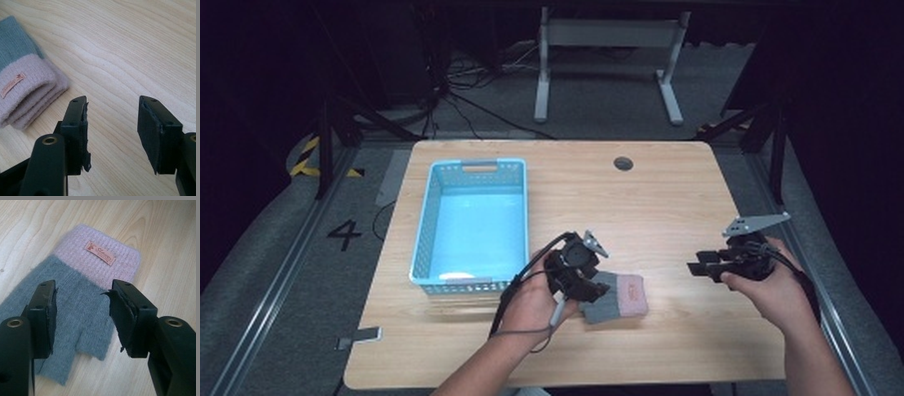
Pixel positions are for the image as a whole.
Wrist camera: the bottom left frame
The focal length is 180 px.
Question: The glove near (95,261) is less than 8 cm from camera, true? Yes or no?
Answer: No

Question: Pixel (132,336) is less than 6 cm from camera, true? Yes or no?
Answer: No

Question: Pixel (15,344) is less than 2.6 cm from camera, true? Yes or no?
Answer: No

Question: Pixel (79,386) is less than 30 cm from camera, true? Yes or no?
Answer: Yes

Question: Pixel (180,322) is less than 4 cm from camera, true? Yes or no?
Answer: No

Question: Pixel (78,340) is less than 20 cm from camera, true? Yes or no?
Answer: Yes

